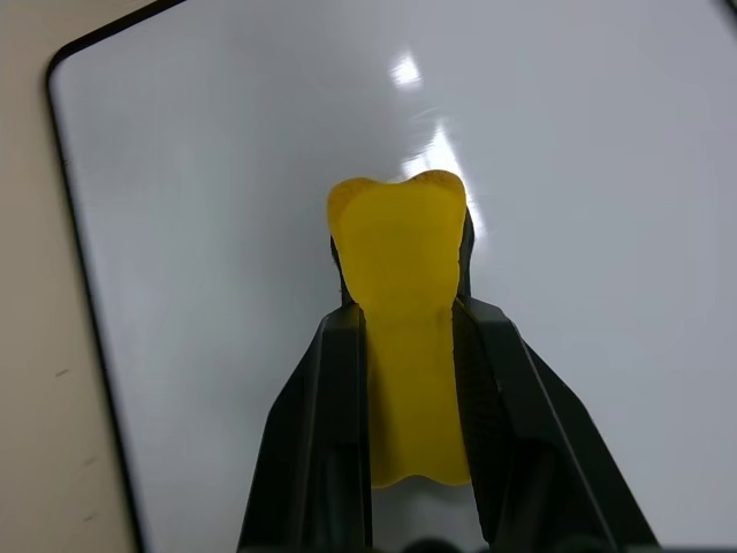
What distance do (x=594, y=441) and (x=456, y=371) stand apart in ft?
0.099

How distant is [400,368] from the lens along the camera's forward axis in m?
0.091

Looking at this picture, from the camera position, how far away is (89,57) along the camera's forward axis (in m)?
0.149

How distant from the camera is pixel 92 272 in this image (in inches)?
5.47

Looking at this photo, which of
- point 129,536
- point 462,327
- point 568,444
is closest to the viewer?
point 568,444

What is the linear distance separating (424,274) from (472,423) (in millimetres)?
31

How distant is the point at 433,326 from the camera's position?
9.2 centimetres

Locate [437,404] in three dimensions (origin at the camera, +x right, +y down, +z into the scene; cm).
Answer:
(1.5, 2.5, 9.0)

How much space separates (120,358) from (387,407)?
0.288 ft

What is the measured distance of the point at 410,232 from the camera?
95mm

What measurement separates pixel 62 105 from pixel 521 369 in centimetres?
16.3

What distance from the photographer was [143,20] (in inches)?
5.81

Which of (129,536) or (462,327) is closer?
(462,327)

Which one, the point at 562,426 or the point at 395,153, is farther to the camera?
the point at 395,153

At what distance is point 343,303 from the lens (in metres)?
0.098

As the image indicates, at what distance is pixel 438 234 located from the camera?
9.6 cm

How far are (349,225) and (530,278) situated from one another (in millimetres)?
51

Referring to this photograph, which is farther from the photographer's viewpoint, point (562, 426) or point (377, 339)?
point (377, 339)

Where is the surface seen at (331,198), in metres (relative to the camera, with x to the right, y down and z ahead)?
(-0.007, -0.017, 0.102)

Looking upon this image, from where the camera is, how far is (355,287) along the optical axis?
9.4 centimetres

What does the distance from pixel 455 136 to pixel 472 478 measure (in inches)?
3.59

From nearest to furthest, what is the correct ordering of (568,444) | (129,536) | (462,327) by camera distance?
(568,444)
(462,327)
(129,536)

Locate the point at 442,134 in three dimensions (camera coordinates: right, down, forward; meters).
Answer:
(0.023, -0.041, 0.131)
